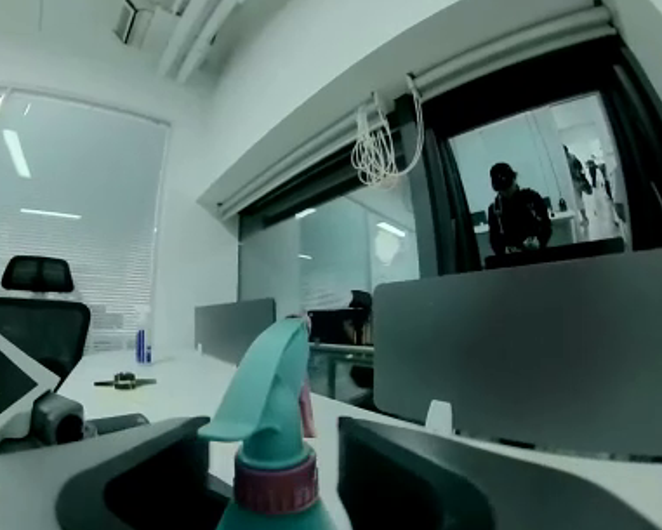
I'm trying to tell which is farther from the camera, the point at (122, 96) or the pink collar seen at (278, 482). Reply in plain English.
Given the point at (122, 96) and the pink collar seen at (278, 482), the farther one from the lens is the point at (122, 96).
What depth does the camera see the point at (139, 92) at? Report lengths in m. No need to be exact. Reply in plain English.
From the viewpoint of this photo, the point at (139, 92) is 1.42 m away.
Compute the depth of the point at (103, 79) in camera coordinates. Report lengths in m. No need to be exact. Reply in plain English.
In this image, the depth of the point at (103, 79) is roughly 1.22 m.
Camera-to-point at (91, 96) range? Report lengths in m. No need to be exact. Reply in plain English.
The distance from the camera to the point at (91, 96) is 1.17 m.
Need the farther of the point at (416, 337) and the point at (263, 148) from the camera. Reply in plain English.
Measured from the camera, the farther of the point at (416, 337) and the point at (263, 148) is the point at (263, 148).
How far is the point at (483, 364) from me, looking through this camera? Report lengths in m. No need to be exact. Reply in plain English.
The camera is separated from the point at (483, 364) by 0.35 m.
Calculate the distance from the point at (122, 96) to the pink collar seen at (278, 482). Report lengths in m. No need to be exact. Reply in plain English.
In the real scene, the point at (122, 96) and the pink collar seen at (278, 482) are separated by 2.28 m, point to point.
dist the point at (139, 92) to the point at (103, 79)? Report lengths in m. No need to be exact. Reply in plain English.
A straight line from the point at (139, 92) to the point at (103, 79) would be 0.29 m long.
